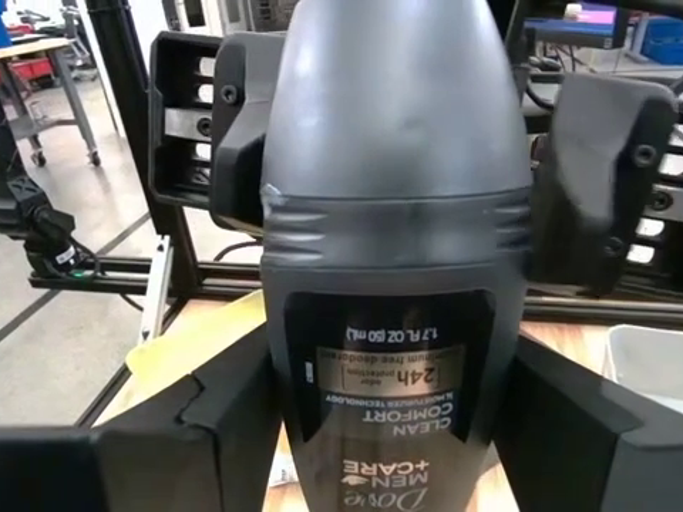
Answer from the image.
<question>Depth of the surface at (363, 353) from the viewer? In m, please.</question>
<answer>0.073 m</answer>
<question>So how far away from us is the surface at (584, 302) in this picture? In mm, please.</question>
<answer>595 mm</answer>
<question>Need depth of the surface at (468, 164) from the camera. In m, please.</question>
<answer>0.068 m</answer>
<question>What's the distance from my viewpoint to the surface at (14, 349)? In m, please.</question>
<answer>1.948 m</answer>
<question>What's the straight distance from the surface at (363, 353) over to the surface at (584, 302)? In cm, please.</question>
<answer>60.8 cm</answer>
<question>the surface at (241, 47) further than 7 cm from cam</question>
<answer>Yes</answer>
